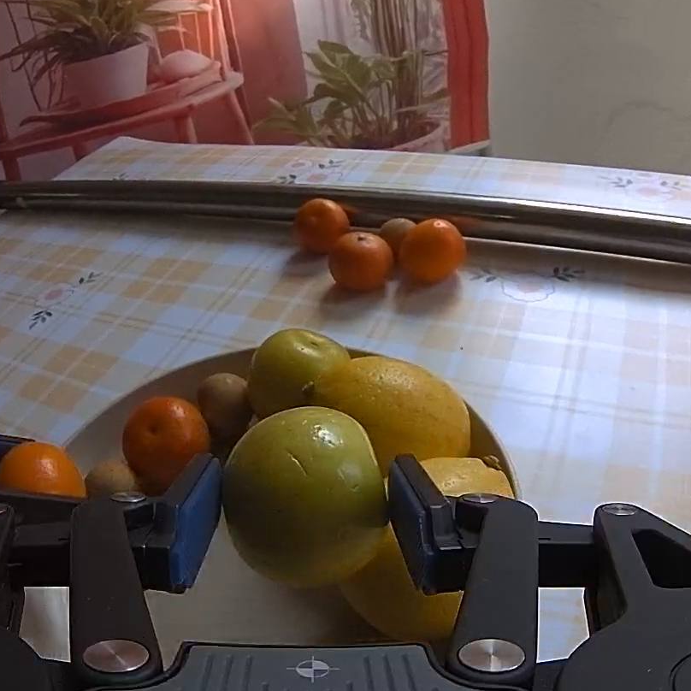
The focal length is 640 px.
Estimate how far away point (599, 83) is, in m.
1.242
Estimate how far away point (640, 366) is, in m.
0.284
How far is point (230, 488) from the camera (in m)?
0.137
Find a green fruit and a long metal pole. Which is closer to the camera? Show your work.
Green fruit: at (303, 495), depth: about 13.0 cm
Long metal pole: at (645, 236), depth: about 34.1 cm
Comparison: 13.0 < 34.1
Answer: green fruit
